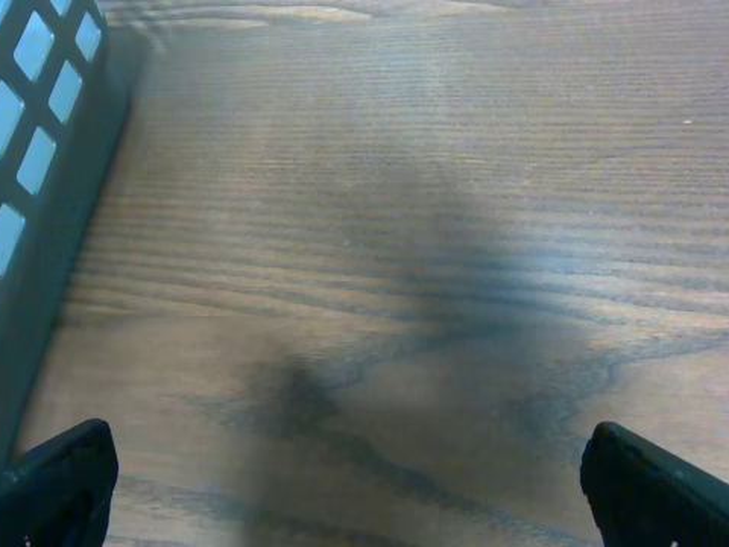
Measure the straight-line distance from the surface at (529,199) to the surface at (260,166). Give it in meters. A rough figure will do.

Roughly 0.12 meters in a straight line.

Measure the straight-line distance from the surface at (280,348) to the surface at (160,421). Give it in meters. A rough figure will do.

Roughly 0.05 meters in a straight line.

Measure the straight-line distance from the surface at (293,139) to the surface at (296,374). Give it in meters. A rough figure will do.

Roughly 0.11 meters in a straight line.

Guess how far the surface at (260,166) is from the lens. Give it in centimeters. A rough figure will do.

Close to 23 centimeters.

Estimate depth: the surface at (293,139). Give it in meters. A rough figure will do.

About 0.24 meters.

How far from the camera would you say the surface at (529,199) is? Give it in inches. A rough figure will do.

Depth: 8 inches.

